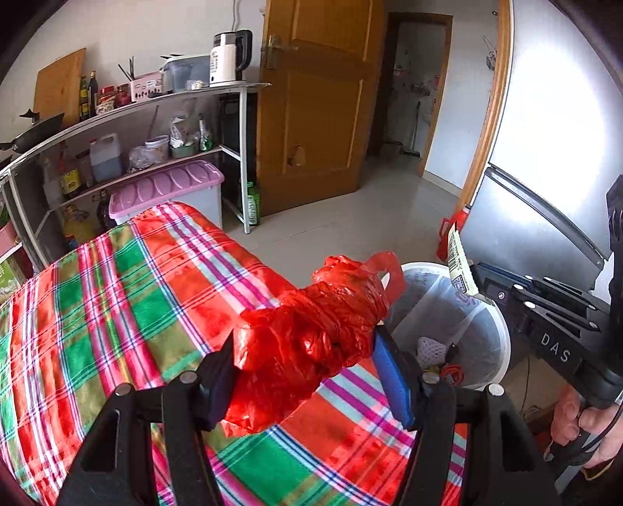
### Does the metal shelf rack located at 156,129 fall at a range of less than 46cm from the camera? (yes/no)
No

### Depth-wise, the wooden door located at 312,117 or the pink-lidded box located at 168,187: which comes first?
The pink-lidded box

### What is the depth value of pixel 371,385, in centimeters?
17.7cm

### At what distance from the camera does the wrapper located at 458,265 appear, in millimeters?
152mm

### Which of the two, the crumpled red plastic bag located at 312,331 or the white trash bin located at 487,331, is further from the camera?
The white trash bin

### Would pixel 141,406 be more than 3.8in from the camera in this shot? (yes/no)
No

